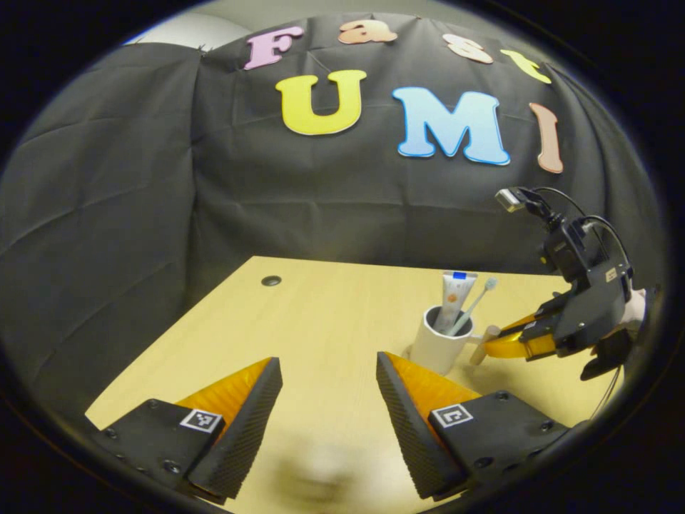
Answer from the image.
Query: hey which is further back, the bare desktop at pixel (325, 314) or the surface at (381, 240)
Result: the surface at (381, 240)
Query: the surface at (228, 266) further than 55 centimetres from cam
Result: yep
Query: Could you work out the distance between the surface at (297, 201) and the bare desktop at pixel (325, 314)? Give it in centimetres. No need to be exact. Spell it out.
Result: forty-nine centimetres
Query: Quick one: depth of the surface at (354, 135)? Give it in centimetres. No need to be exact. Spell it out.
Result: sixty-nine centimetres
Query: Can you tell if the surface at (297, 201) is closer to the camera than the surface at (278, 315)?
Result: nope
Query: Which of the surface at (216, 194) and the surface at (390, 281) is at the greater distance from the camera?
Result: the surface at (216, 194)
